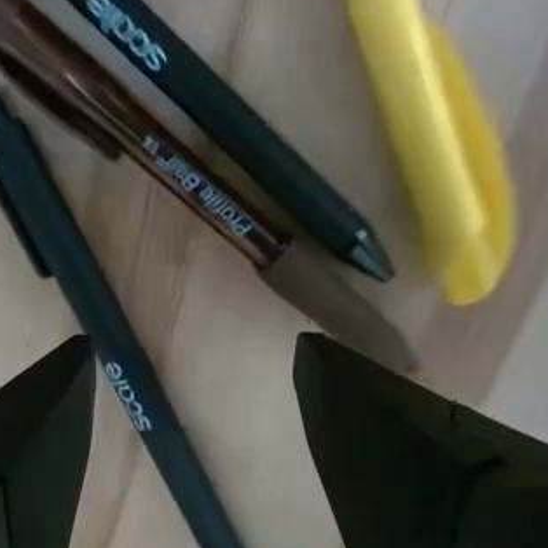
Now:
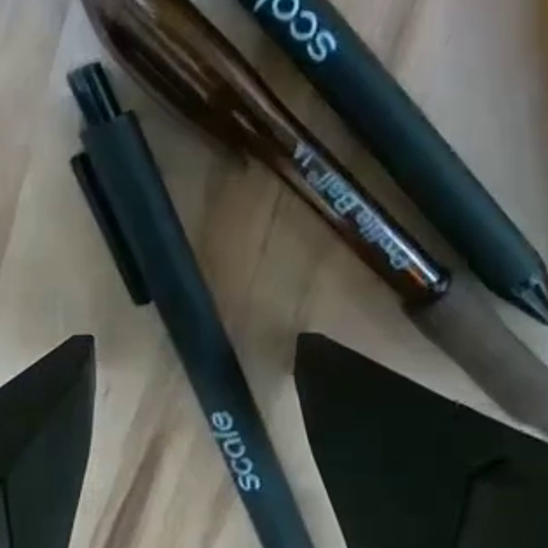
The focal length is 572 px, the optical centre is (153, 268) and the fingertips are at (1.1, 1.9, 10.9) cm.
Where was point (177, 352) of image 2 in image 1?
[75, 317]
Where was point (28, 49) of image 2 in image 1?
out of view
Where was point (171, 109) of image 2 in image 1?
[50, 114]
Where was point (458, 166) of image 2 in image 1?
[283, 146]
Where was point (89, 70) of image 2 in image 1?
out of view
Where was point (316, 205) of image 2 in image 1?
[168, 184]
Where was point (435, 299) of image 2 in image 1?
[275, 258]
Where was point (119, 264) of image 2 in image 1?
[24, 246]
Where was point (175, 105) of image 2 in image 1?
[52, 111]
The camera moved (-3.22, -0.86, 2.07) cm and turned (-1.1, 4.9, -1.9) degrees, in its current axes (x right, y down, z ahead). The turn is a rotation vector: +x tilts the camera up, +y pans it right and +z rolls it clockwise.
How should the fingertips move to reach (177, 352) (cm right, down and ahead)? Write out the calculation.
Match in image 1: (75, 317)
Lens distortion: small
Corrected for the turn = (75, 317) rotated by (1.1, -4.9, 1.9) degrees = (23, 303)
Shift in x = 23 - 177 = -154 px
Pixels from centre = 23 - 153 = -130 px
Depth = (focal length × move right - pixels from centre × move ahead) / shift = (572 × (-3.22) - (-130) × 2.07) / (-154) = (-1841.84 - (-269.1)) / (-154) = -1572.74 / (-154) = 10.2 cm
Right of the camera = (x - centre x) × depth / focal length = (177 - 153) × 10.2 / 572 = 0.4 cm
Down from the camera = (y - centre y) × depth / focal length = (352 - 268) × 10.2 / 572 = 1.5 cm
From the fingertips = (right, down, depth) - fingertips = (0.4, 1.5, 10.2) - (1.1, 1.9, 10.9) = (-0.7, -0.4, -0.7) cm
If I closed now, would that point be between the fingertips? yes
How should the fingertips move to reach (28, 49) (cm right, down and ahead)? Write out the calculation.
Match in image 1: out of view, so can't triangulate
Estimated depth ≈ 9.1 cm
Right of the camera = (x - centre x) × depth / focal length = (28 - 153) × 9.1 / 572 = -2.0 cm
Down from the camera = (y - centre y) × depth / focal length = (49 - 268) × 9.1 / 572 = -3.5 cm
From the fingertips = (right, down, depth) - fingertips = (-2.0, -3.5, 9.1) - (1.1, 1.9, 10.9) = (-3.1, -5.4, -1.8) cm
If I closed now, would that point be between the fingertips? no
